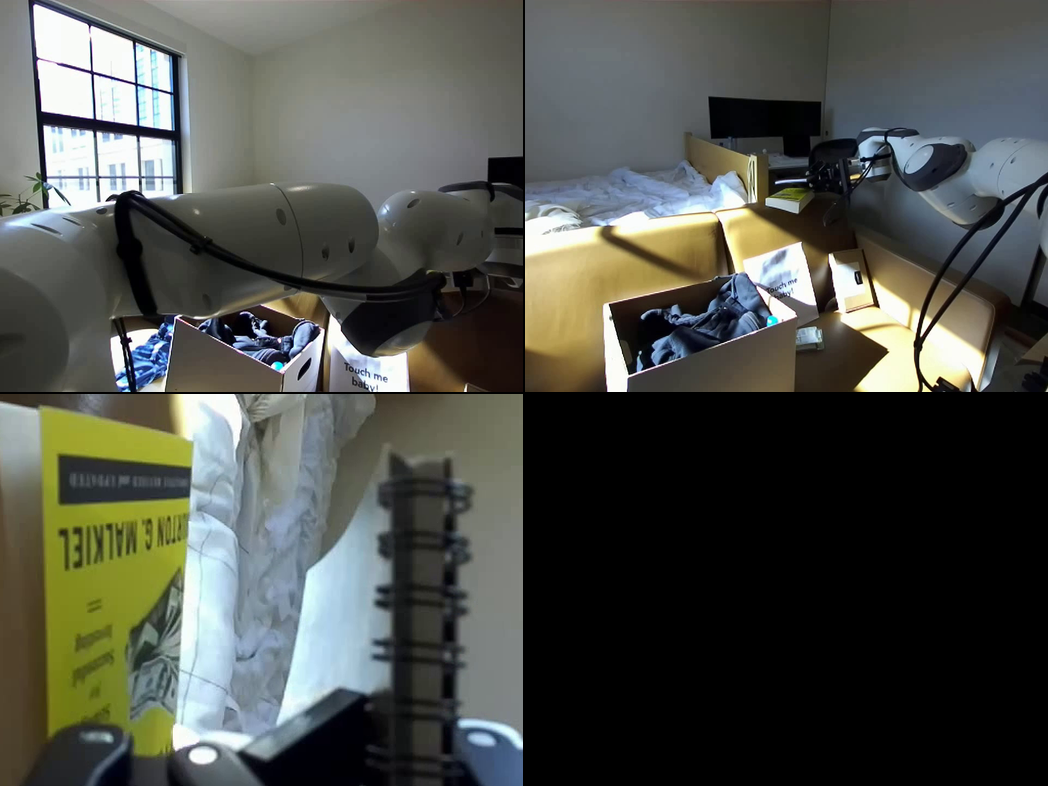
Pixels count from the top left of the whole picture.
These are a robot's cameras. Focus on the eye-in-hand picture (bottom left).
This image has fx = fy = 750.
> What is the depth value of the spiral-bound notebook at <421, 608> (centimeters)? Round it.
Maybe 13 centimeters.
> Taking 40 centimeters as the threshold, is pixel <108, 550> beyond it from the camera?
no
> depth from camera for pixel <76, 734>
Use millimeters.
131 millimeters from the camera.
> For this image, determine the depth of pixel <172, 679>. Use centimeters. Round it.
Around 28 centimeters.
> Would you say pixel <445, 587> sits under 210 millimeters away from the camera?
yes
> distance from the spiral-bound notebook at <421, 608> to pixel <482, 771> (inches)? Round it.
1 inch or so.
